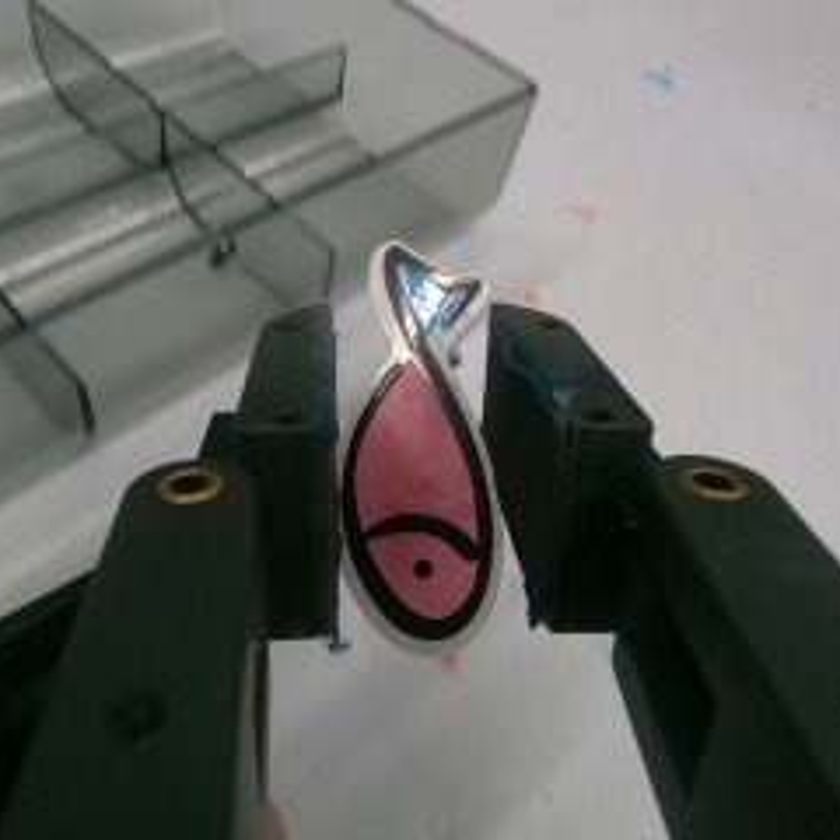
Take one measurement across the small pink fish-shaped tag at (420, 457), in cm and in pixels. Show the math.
Physical span ≈ 5.2 cm
Edges: (420, 260), (420, 649)
Span in the image = 649 - 260 = 389 px
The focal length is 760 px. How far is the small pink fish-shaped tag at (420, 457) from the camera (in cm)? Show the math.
Depth = focal length × physical span / span in the image = 760 × 5.2 / 389 = 10.2 cm
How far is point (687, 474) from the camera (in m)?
0.077
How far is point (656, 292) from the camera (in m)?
0.207
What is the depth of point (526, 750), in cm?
13.1
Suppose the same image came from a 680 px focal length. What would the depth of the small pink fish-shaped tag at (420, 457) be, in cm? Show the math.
Depth = focal length × physical span / span in the image = 680 × 5.2 / 389 = 9.1 cm
